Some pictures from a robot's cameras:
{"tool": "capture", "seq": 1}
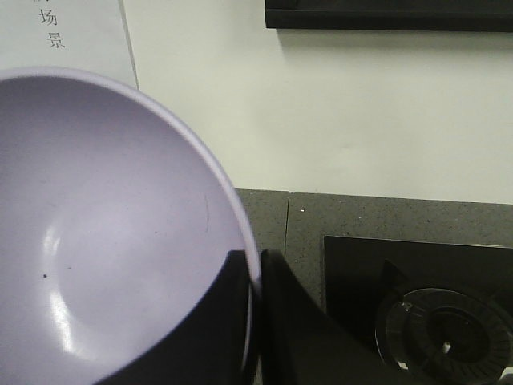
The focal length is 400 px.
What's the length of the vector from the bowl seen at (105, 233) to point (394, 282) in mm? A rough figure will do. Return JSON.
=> {"answer_mm": 467}
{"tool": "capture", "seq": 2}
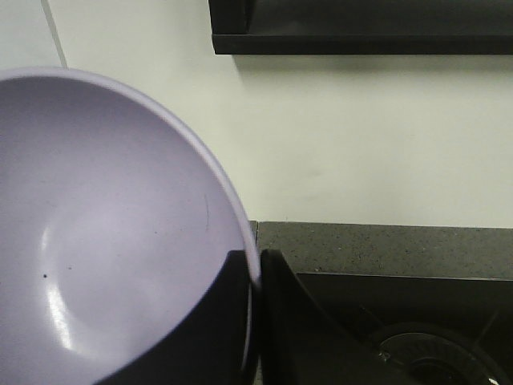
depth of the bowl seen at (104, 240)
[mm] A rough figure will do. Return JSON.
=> {"answer_mm": 162}
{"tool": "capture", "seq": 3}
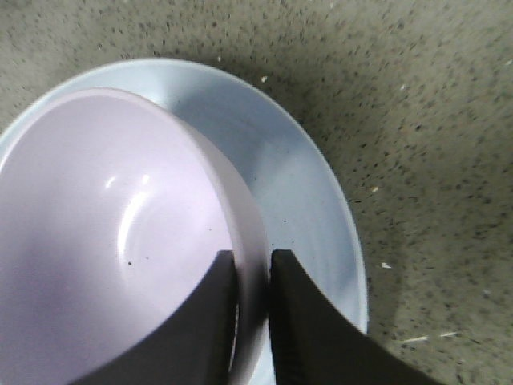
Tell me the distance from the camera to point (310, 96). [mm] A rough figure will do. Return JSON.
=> {"answer_mm": 199}
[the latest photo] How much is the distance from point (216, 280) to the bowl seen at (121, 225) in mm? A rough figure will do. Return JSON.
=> {"answer_mm": 107}
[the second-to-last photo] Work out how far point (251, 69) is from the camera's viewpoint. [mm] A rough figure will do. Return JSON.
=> {"answer_mm": 492}
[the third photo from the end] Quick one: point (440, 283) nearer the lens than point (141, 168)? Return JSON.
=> {"answer": false}
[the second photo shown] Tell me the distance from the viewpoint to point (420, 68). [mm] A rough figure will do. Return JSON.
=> {"answer_mm": 485}
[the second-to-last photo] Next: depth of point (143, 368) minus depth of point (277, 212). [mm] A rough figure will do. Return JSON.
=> {"answer_mm": -578}
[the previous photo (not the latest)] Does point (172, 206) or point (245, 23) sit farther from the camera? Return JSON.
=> {"answer": "point (245, 23)"}
